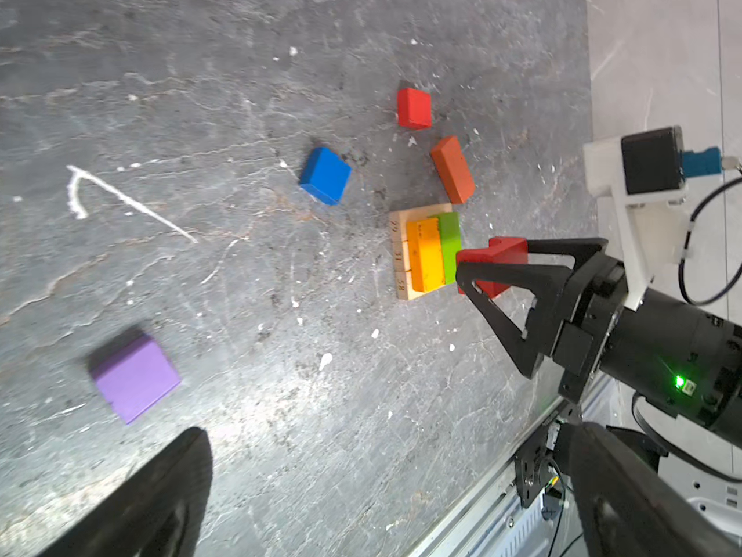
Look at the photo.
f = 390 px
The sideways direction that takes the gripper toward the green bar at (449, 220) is right.
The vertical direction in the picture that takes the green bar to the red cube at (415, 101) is up.
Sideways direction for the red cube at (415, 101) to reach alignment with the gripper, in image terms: left.
